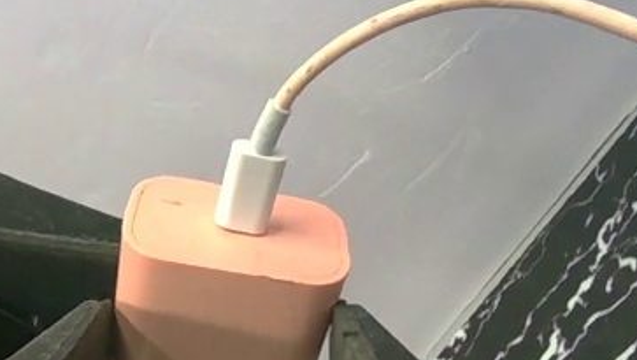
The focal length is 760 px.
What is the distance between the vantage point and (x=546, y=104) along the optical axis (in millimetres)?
688

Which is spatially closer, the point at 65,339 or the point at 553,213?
the point at 65,339

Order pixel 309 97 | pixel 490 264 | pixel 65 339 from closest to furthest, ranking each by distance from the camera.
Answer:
pixel 65 339
pixel 309 97
pixel 490 264

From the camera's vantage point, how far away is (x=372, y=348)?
0.11 meters

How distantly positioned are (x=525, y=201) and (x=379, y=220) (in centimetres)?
13.6

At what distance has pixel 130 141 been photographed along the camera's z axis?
0.59m

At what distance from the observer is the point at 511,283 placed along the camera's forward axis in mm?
637

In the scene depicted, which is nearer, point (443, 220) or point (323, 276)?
point (323, 276)

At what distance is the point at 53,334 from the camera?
120 millimetres

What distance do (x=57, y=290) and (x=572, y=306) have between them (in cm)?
47.8

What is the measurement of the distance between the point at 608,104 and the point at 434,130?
6.37 inches

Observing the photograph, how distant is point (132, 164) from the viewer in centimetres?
59.6

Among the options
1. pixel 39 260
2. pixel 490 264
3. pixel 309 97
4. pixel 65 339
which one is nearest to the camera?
pixel 65 339

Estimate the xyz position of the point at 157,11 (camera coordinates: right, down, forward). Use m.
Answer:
(-0.121, -0.125, 0.569)

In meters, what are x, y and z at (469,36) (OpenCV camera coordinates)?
(0.123, -0.117, 0.648)

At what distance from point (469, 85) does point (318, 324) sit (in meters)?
0.55

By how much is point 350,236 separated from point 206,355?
0.53 metres

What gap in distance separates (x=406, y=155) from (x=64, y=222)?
1.684 ft

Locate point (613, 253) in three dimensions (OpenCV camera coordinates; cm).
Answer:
(21.6, 5.6, 57.7)

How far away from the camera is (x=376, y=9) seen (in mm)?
619

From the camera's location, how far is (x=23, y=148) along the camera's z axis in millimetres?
567

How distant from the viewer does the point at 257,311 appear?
13.5cm

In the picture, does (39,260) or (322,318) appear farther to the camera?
(39,260)
